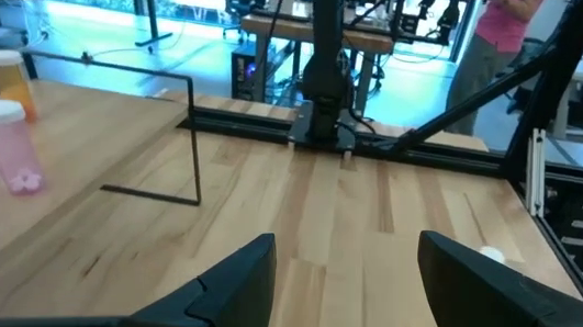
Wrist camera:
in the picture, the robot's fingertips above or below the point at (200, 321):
Above.
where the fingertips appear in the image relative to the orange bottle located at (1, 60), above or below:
Below.
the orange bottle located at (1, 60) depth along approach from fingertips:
0.23 m.
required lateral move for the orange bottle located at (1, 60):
Left.
